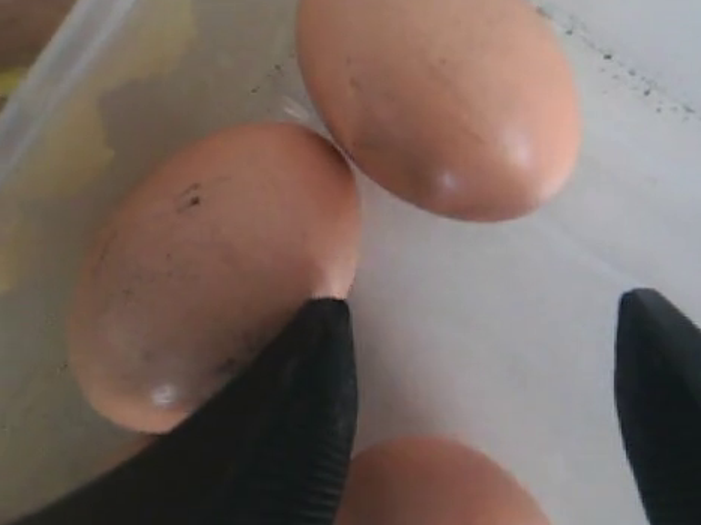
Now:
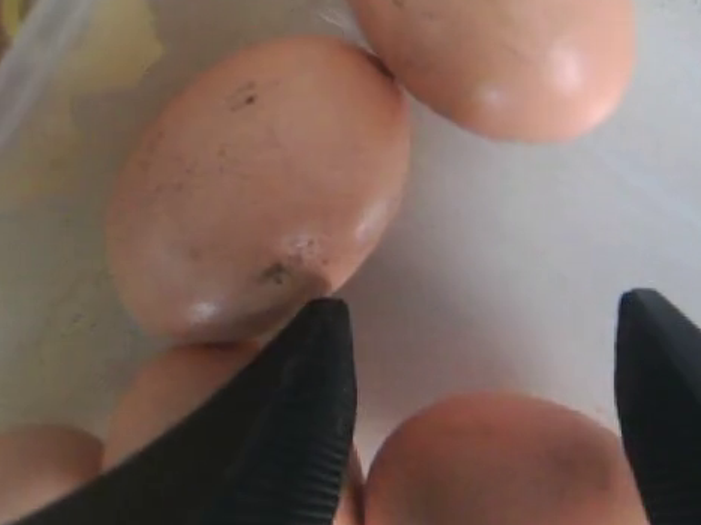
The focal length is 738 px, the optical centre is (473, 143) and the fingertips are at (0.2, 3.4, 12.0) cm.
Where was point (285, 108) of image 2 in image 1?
[248, 192]
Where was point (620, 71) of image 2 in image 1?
[569, 150]
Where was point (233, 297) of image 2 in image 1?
[191, 388]
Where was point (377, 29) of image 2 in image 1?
[335, 112]
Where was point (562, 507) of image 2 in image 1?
out of view
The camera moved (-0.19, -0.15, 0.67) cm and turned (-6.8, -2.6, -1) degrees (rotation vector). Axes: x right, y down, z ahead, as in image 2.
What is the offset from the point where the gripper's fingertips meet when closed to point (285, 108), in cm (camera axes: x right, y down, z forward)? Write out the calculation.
Same point in image 1: (248, 192)
Lens distortion: small
Without the rotation = (248, 192) rotated by (6.8, 2.6, 1) degrees = (284, 101)
Shift in y = 101 - 108 = -7 px, too small to triangulate
Depth ~ 11.7 cm
Right of the camera = (x - centre x) * depth / focal length = (285 - 473) * 11.7 / 738 = -3.0 cm
Down from the camera = (y - centre y) * depth / focal length = (108 - 143) * 11.7 / 738 = -0.6 cm
Offset = (right, down, depth) - fingertips = (-3.0, -0.6, 11.7) - (0.2, 3.4, 12.0) = (-3.2, -4.0, -0.3) cm
If I closed now, would that point be between the fingertips? no
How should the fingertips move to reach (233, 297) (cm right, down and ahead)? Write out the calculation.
Same point in image 1: (191, 388)
Lens distortion: small, but the shift is too small to rely on once the turn is undone
Depth ~ 11.4 cm
Right of the camera = (x - centre x) * depth / focal length = (233 - 473) * 11.4 / 738 = -3.7 cm
Down from the camera = (y - centre y) * depth / focal length = (297 - 143) * 11.4 / 738 = 2.4 cm
Offset = (right, down, depth) - fingertips = (-3.7, 2.4, 11.4) - (0.2, 3.4, 12.0) = (-3.9, -1.0, -0.6) cm
If I closed now, would that point be between the fingertips? maybe
